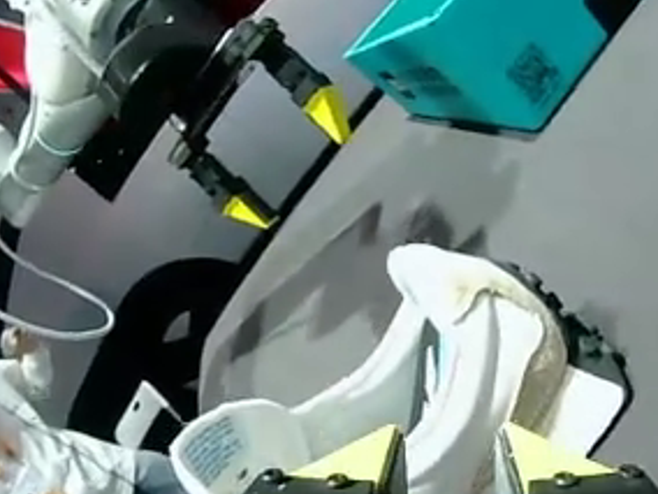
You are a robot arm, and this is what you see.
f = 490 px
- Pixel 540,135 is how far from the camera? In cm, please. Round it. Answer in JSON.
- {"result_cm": 39}
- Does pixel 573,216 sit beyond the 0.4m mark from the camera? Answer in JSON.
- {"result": false}
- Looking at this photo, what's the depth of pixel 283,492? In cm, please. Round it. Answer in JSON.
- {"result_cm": 9}
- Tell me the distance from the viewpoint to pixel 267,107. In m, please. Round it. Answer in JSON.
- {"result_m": 2.60}
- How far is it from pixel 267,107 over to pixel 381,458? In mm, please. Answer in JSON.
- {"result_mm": 2641}
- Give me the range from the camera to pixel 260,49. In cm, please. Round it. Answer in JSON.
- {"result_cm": 31}
